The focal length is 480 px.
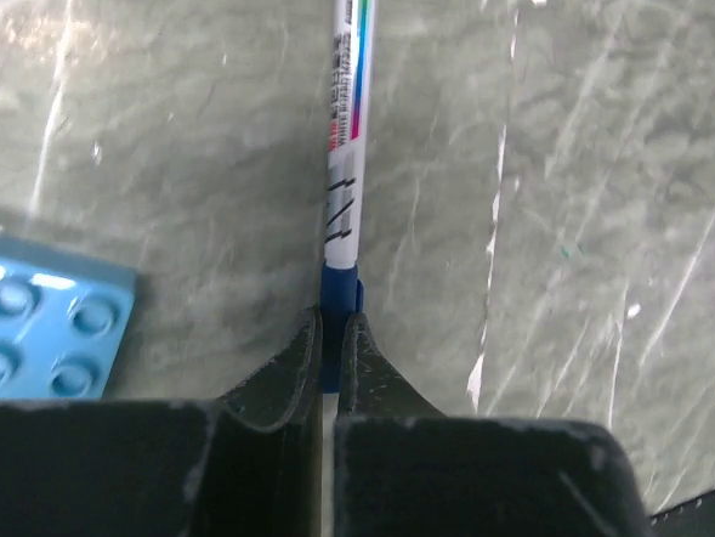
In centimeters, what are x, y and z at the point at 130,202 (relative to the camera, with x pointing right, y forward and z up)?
(-6.0, 12.4, 1.7)

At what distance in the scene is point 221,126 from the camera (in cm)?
12.8

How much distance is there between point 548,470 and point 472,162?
0.141 m

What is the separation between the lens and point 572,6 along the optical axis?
0.524ft

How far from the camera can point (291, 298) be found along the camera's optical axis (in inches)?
5.88

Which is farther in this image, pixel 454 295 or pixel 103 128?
pixel 454 295

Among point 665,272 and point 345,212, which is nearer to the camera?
point 345,212

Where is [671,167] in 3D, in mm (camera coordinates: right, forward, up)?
(135, 200, 43)

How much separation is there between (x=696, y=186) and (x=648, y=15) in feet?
0.266

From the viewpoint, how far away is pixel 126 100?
0.117m

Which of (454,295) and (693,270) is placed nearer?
(454,295)

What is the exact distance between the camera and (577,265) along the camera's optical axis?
0.637ft

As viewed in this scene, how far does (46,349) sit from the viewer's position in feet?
0.356

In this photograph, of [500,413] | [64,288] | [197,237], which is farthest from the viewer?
[500,413]

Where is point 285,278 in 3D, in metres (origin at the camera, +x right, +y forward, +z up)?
(-0.022, 0.147, -0.003)

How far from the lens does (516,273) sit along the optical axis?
183 mm

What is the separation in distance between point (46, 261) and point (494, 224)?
0.138m

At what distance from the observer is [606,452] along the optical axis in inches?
1.34

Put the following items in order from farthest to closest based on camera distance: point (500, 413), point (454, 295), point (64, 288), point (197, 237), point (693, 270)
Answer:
point (693, 270)
point (500, 413)
point (454, 295)
point (197, 237)
point (64, 288)

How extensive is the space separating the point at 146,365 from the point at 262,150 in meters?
0.070

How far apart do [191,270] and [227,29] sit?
0.065 metres

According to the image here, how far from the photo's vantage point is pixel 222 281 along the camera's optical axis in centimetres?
13.9

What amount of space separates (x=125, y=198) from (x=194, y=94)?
33 millimetres
